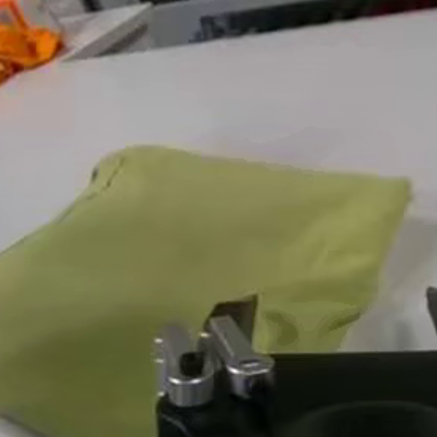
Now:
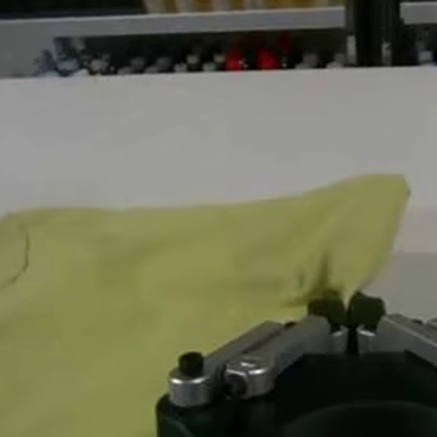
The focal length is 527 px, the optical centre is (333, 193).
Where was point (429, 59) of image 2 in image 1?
out of view
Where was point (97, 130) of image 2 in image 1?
[317, 73]
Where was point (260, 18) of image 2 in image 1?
out of view
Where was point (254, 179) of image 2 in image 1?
out of view
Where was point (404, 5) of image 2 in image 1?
out of view
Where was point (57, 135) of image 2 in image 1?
[282, 81]
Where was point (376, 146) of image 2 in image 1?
out of view
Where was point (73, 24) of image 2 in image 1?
out of view
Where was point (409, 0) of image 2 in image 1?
out of view
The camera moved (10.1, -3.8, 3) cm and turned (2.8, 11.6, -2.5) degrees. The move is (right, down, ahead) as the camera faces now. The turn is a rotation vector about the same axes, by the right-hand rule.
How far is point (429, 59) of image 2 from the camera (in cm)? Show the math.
In image 1: out of view, so can't triangulate
Estimated depth ~ 114.0 cm
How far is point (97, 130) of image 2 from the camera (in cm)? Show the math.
In image 1: (317, 73)
Lens distortion: small
With the camera's turn undone = (317, 73) rotated by (-2.8, -11.6, 2.5) degrees = (214, 94)
Parallax in x = 214 - 97 = 117 px
Pixels from centre = 214 - 333 = -119 px
Depth = (focal length * move right - pixels from centre * move ahead) / parallax = (527 * 10.1 - (-119) * 3) / 117 = (5322.7 - (-357)) / 117 = 5679.7 / 117 = 48.5 cm
